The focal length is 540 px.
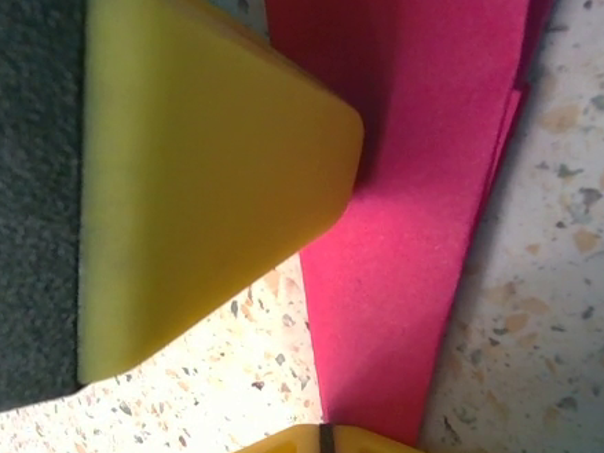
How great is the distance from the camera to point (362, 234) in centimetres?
7.8

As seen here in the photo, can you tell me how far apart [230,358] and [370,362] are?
0.112 feet

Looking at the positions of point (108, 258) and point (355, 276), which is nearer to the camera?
point (108, 258)

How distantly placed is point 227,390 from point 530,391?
0.060 meters

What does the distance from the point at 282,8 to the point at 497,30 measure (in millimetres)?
32

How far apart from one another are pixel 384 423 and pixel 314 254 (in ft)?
0.095

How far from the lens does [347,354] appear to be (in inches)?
3.29

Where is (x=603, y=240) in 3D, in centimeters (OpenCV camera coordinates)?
(3.5, 0.2, 6.1)

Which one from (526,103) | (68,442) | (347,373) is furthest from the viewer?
(68,442)

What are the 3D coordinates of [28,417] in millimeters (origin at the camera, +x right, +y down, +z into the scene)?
(-86, 60, 169)

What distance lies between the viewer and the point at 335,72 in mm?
75

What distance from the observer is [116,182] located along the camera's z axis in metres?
0.042

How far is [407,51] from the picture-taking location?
69 millimetres

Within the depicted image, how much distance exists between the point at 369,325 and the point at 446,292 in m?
0.014

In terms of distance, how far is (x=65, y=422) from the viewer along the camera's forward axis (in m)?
0.154

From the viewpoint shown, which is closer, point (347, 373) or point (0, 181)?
point (0, 181)

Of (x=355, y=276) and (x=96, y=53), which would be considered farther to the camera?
(x=355, y=276)

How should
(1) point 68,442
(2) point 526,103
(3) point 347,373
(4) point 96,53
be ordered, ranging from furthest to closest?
(1) point 68,442
(3) point 347,373
(2) point 526,103
(4) point 96,53

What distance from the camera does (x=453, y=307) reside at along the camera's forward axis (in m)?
0.074

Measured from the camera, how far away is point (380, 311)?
78mm

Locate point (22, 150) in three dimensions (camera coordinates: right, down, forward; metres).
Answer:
(-0.020, -0.005, 0.039)

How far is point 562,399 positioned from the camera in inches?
2.65

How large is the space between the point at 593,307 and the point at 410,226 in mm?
25
